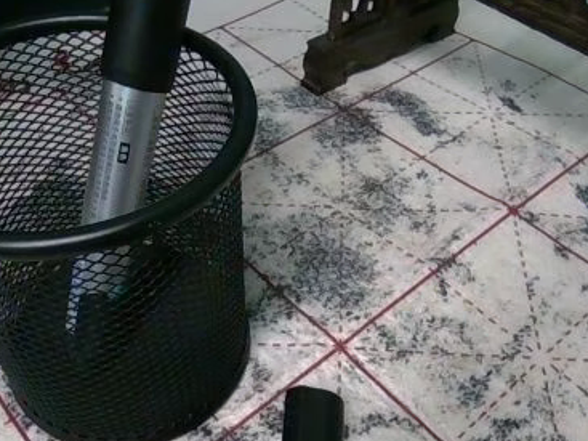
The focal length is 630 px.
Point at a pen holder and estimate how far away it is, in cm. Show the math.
Position in the image: (149, 371)
Edges: (48, 431), (62, 18)
Size in pixels = sqrt((62 - 48)**2 + (431 - 18)**2) = 413 px
Actual size ~ 12.0 cm
Distance = focal length * actual size / size in pixels = 630 * 12.0 / 413 = 18.3 cm
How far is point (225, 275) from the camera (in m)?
0.170
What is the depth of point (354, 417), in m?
0.204
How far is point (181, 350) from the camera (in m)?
0.173
